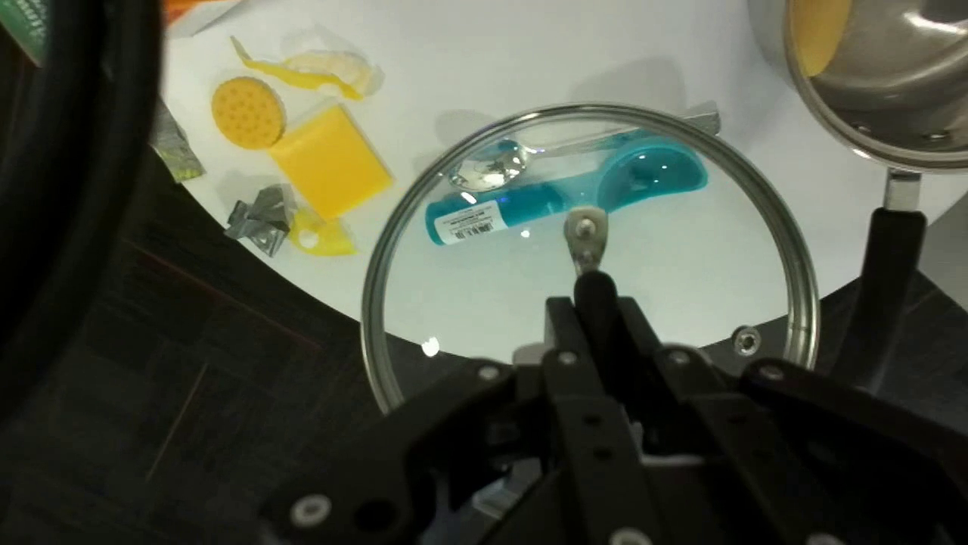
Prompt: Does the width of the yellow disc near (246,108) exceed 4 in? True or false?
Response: false

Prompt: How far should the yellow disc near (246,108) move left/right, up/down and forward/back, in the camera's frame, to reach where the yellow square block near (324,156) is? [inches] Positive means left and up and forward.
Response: (-1.9, -1.2, 0.5)

